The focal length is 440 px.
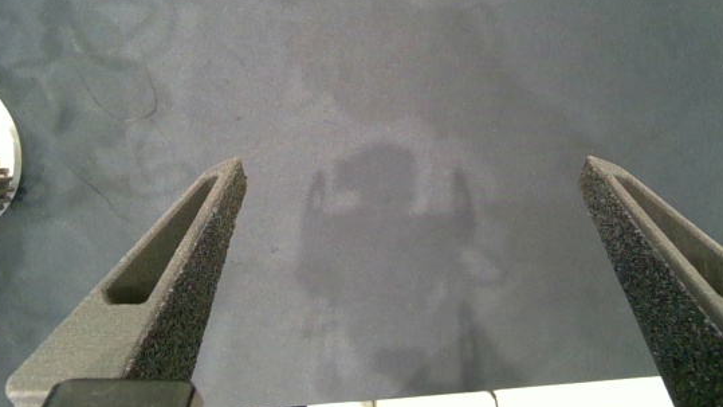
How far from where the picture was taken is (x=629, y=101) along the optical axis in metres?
0.327

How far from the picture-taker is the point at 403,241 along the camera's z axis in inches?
13.39

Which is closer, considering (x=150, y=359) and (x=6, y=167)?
(x=150, y=359)

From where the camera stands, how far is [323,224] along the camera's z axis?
338 millimetres

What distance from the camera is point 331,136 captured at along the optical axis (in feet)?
1.077

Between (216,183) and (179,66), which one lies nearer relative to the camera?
(216,183)

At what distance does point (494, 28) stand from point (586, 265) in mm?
199

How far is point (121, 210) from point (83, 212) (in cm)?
2.9

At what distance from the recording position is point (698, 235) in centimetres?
9.1

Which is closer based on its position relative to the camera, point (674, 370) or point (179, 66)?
point (674, 370)

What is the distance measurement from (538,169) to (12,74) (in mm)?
399

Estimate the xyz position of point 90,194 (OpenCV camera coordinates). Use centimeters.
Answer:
(-20.5, -0.7, 33.2)

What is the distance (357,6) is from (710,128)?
0.950 ft

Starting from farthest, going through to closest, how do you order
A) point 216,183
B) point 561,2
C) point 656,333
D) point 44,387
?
1. point 561,2
2. point 216,183
3. point 656,333
4. point 44,387

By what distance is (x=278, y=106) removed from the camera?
0.325 m

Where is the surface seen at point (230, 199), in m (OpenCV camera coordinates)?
(-0.034, -0.001, 0.114)

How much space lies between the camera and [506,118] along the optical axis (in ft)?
1.076

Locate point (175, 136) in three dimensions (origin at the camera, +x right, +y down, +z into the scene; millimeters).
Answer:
(-139, -50, 327)

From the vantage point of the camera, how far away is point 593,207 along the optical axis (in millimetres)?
118

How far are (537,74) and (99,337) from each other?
0.329 metres

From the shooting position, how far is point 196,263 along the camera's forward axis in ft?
0.304

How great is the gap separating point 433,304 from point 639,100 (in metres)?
0.225

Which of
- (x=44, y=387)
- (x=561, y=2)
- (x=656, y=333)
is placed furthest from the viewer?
(x=561, y=2)
